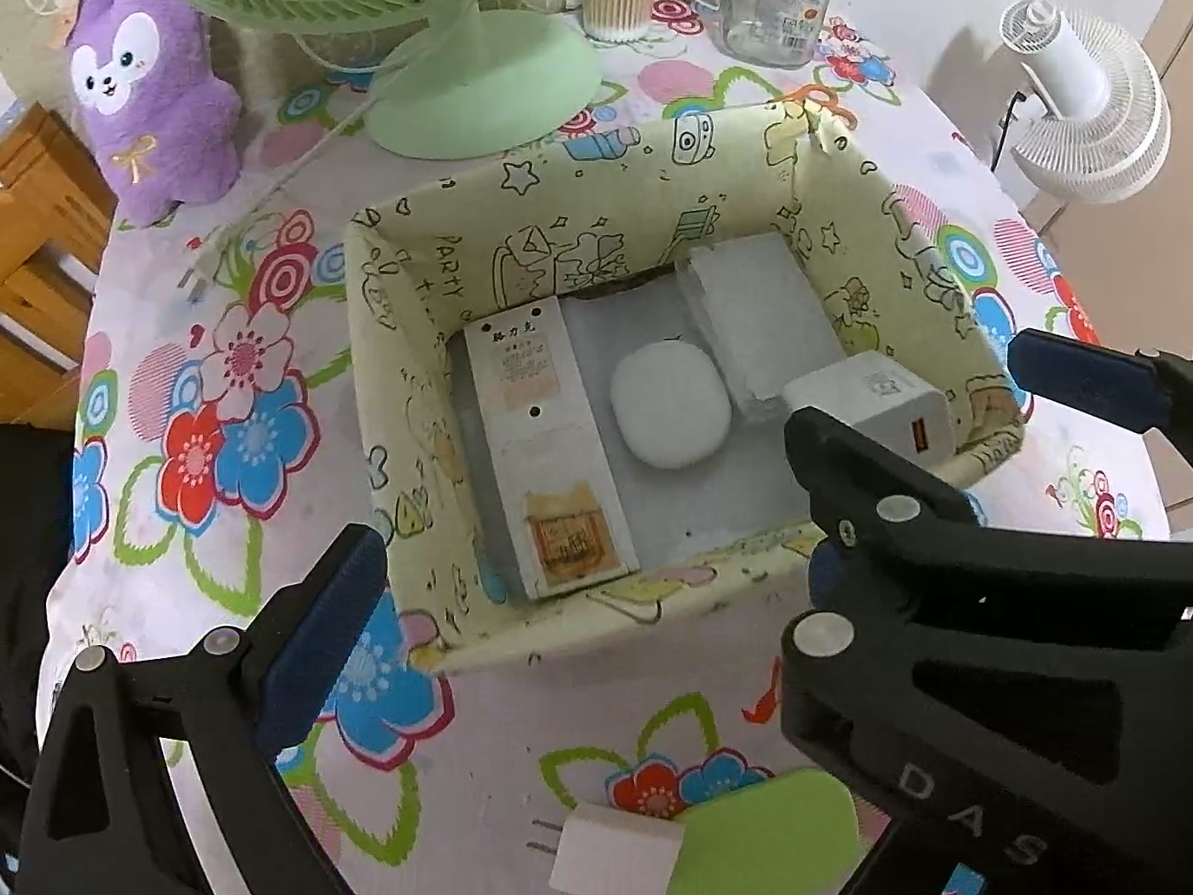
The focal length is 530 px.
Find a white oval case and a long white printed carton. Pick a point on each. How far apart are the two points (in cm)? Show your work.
White oval case: pixel (669, 409), depth ≈ 21.9 cm
Long white printed carton: pixel (537, 435), depth ≈ 21.1 cm
Offset in the image plane ≈ 5.4 cm
Depth offset = 21.9 - 21.1 = 0.8 cm
Straight-line distance = √(offset in the image plane² + depth offset²) = √(5.4² + 0.8²) = 5.5 cm
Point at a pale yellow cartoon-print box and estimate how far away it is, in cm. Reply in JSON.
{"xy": [416, 400], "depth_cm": 16.9}
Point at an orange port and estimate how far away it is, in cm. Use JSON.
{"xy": [923, 436], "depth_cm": 14.5}
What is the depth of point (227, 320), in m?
0.271
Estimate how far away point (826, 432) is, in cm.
10.0
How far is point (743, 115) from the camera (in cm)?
18.5
